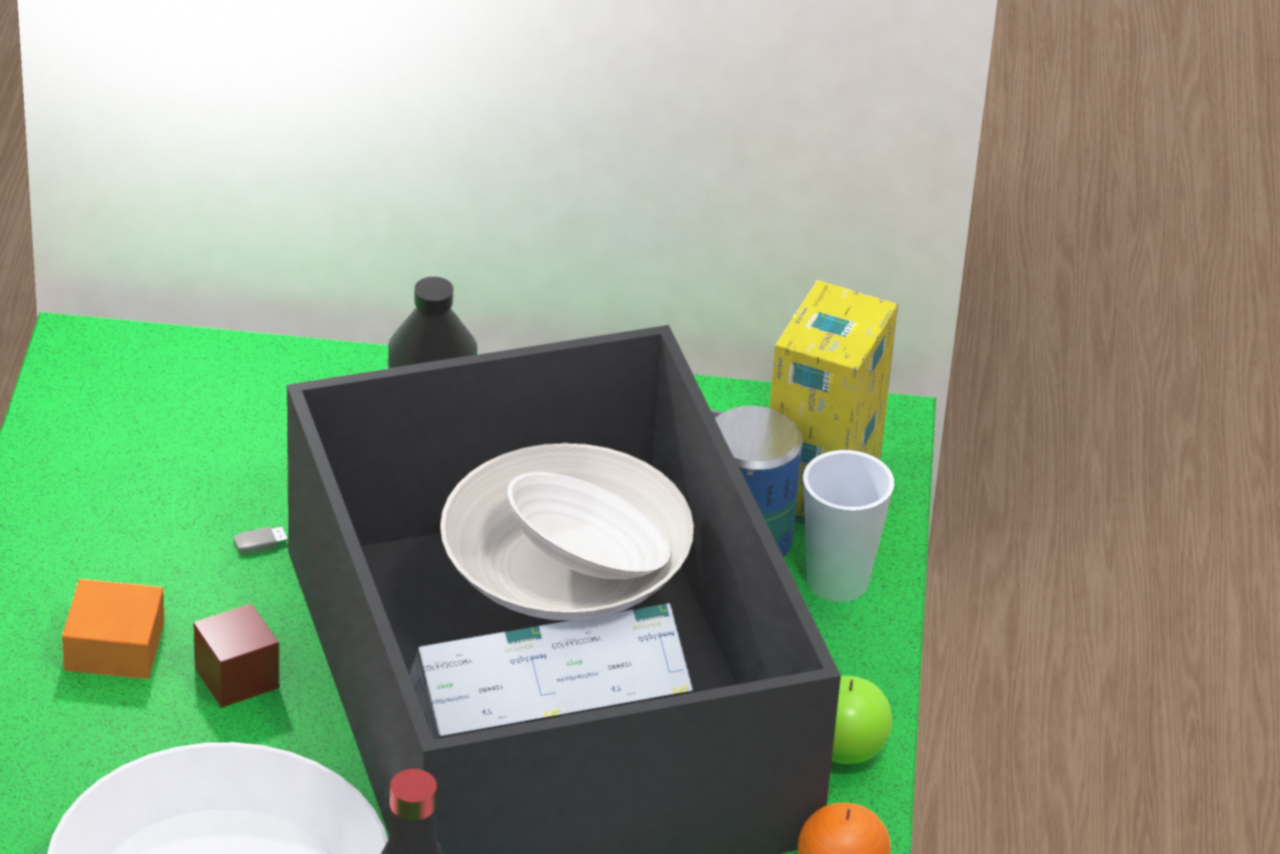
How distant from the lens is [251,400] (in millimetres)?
3283

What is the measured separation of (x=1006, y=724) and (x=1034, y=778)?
0.275ft

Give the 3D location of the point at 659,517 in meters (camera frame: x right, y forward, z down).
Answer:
(0.015, 3.053, 0.068)

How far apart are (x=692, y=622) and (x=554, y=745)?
343 mm

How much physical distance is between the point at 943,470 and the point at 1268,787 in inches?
23.15

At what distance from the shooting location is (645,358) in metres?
3.115

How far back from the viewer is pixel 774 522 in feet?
10.262

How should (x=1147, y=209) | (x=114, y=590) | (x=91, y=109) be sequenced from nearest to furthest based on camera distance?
(x=114, y=590) < (x=91, y=109) < (x=1147, y=209)

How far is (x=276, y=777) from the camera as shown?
9.579 ft

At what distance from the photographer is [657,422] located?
315.4 centimetres

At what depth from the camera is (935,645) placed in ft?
14.583

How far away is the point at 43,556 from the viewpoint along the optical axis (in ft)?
10.267

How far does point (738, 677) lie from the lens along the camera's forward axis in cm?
304.5

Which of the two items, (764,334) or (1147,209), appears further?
(1147,209)

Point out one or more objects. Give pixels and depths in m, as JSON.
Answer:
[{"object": "bowl", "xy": [586, 527], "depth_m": 3.052}]

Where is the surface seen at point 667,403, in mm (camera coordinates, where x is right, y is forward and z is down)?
(21, 3117, -18)

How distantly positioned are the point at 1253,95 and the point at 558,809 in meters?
2.681

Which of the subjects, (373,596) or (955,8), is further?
(955,8)
